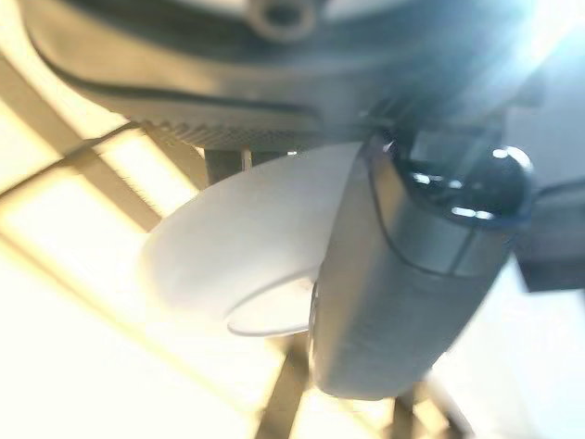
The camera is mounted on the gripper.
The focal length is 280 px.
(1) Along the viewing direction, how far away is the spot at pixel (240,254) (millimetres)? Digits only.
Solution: 80
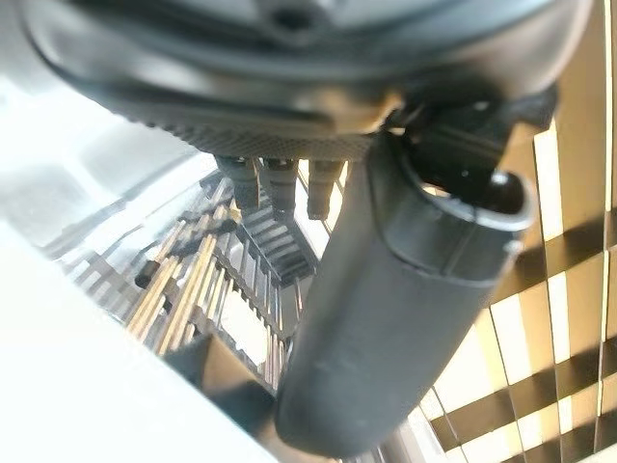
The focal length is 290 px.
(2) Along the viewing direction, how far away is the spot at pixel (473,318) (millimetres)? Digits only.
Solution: 60
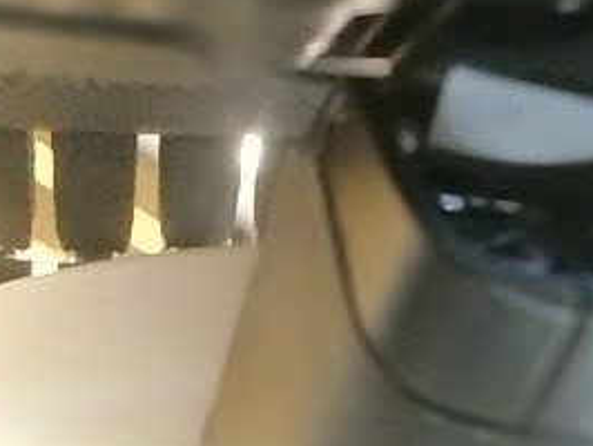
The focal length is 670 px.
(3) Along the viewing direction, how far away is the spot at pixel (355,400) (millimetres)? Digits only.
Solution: 60
